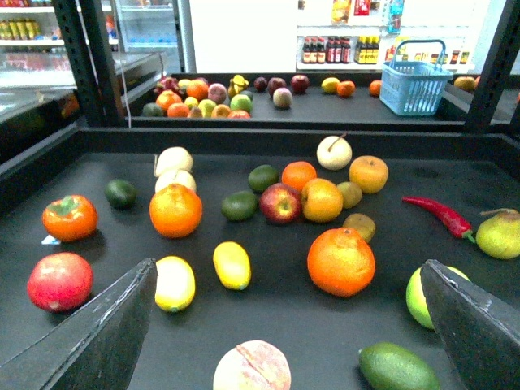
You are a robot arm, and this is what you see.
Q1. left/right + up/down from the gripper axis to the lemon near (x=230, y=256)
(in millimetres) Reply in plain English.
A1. To line the gripper up with the lemon near (x=230, y=256) in its own frame, it should move 59 millimetres to the left and 281 millimetres down.

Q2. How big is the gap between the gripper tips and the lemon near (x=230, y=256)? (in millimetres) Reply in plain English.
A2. The distance from the fingertips to the lemon near (x=230, y=256) is 446 millimetres.

